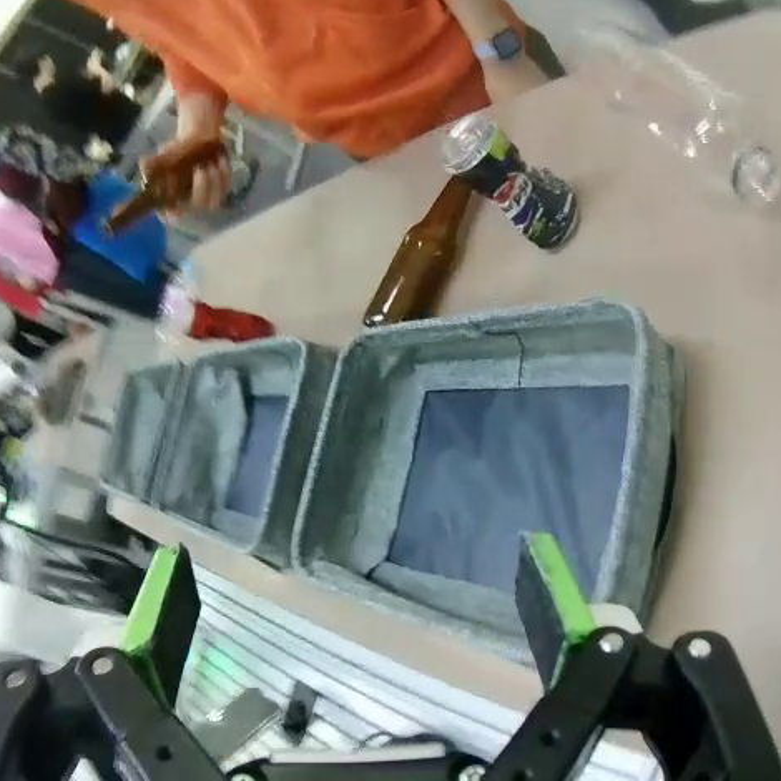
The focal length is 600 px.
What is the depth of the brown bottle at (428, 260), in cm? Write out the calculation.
True size ≈ 6.0 cm
Endpoints: (399, 245), (450, 272)
Size in the image = √((450 - 399)² + (272 - 245)²) = 58 px
Depth = focal length · true size / size in the image = 600 · 6.0 / 58 = 62.1 cm
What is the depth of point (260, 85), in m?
0.720
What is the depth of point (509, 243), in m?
0.550
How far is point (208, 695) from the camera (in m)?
0.923
